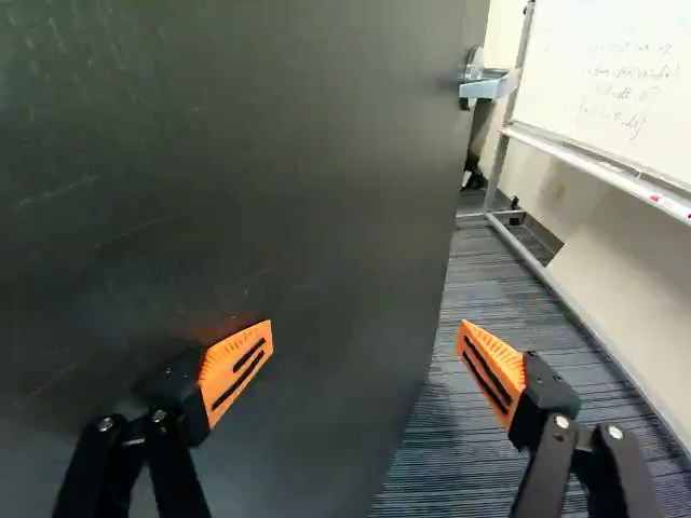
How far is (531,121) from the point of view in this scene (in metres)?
1.285

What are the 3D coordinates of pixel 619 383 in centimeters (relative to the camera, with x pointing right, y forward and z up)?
(100.8, 93.7, -43.5)

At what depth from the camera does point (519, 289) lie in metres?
1.373

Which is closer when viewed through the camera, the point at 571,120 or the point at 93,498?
the point at 93,498

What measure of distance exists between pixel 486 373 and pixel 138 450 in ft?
0.541

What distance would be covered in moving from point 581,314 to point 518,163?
49.99 inches

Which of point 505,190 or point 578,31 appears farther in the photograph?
point 505,190

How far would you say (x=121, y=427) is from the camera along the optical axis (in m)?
0.104

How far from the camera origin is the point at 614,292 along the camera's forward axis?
3.329 ft

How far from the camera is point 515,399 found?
0.373 feet

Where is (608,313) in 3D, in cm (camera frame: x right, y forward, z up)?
(105.7, 103.7, -18.3)

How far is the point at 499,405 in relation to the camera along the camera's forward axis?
0.416 ft

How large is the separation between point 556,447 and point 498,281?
1542 mm

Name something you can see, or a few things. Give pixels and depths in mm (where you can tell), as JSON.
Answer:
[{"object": "grey striped carpet", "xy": [448, 454], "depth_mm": 825}, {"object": "silvery lever handle", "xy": [486, 87]}]

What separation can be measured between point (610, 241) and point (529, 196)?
0.858m

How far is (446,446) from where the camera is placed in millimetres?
844

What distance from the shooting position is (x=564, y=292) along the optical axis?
1216mm

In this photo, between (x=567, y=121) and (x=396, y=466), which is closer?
(x=396, y=466)
